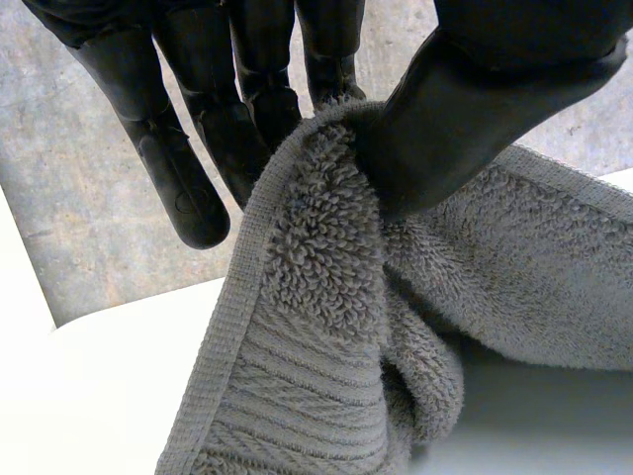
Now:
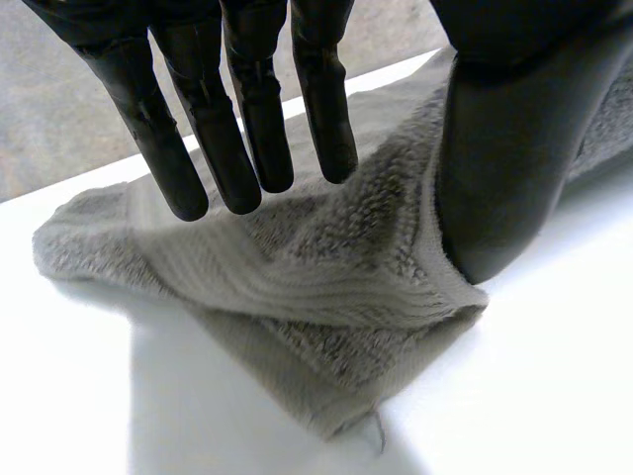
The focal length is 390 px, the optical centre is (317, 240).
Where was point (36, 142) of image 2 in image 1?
[139, 262]
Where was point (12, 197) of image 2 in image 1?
[108, 307]
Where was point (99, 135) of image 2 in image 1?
[191, 259]
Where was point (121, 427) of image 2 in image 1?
out of view
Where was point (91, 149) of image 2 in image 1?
[182, 271]
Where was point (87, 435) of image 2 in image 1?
out of view
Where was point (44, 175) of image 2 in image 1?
[138, 290]
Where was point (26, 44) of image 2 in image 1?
[151, 184]
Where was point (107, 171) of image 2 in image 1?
[192, 293]
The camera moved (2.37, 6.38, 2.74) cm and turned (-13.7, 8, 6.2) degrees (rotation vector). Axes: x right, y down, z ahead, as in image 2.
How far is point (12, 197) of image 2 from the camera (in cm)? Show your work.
Match in image 1: (108, 307)
Lens distortion: small
Corrected for the turn = (108, 307) rotated by (13.7, -8, -6.2) degrees = (41, 242)
Shift in y = 242 - 197 = 45 px
Pixels from centre = 242 - 240 = 2 px
Depth = (focal length * move down - pixels from centre * move ahead) / shift = (390 * 6.38 - 2 * 2.74) / 45 = (2488.2 - 5.48) / 45 = 2482.72 / 45 = 55.2 cm
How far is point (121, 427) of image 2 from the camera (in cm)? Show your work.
Match in image 1: out of view, so can't triangulate
Depth by eye ≈ 24.1 cm
